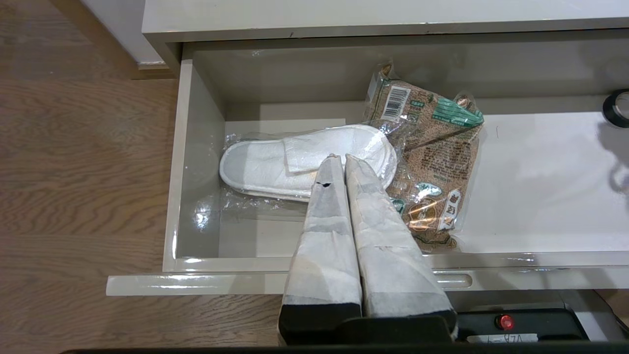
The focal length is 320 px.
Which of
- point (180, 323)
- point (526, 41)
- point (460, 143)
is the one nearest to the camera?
point (526, 41)

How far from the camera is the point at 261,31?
375 millimetres

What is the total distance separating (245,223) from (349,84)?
0.281 metres

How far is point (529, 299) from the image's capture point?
618mm

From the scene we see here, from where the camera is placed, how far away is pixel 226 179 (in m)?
0.511

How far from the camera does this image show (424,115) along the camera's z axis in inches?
19.20

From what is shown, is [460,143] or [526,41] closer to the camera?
[526,41]

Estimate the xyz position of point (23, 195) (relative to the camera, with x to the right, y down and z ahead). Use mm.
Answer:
(-884, 38, 978)

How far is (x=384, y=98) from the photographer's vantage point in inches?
18.68

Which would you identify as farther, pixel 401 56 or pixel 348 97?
pixel 348 97

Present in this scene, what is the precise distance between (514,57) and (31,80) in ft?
4.586

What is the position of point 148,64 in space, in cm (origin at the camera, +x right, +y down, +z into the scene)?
(-51.8, -37.6, 101.1)

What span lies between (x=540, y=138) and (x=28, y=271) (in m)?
1.315

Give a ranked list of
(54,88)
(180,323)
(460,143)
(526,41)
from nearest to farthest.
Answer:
1. (526,41)
2. (460,143)
3. (180,323)
4. (54,88)

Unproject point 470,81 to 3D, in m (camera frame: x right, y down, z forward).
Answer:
(0.252, -0.161, 0.501)

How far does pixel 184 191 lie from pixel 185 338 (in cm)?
64.8

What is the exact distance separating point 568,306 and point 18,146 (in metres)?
1.533

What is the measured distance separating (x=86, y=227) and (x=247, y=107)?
0.717 metres

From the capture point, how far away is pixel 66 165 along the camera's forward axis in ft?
3.263

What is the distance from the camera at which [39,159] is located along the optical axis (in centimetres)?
100.3

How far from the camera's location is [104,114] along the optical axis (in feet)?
3.391

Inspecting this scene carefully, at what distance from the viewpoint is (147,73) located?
103.8cm

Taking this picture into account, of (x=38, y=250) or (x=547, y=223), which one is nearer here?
(x=547, y=223)
